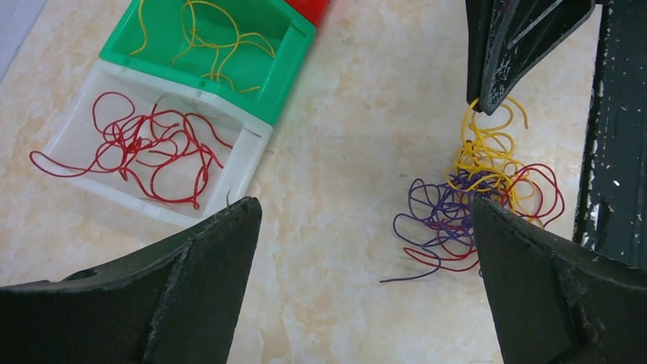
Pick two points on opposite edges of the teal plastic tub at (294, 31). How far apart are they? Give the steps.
Actual span ≈ 18.5 cm
Edges: (131, 3), (299, 68)
Span in the image = √((299 - 131)² + (68 - 3)²) = 180 px
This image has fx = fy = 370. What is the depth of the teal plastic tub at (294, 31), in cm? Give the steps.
Distance from the camera = focal length · actual span / span in the image = 370 · 18.5 / 180 = 38.0 cm
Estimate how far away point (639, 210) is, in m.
0.332
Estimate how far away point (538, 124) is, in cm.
36.9
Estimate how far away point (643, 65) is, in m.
0.370
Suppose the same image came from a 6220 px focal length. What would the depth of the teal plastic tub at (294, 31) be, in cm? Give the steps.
Distance from the camera = focal length · actual span / span in the image = 6220 · 18.5 / 180 = 639.3 cm
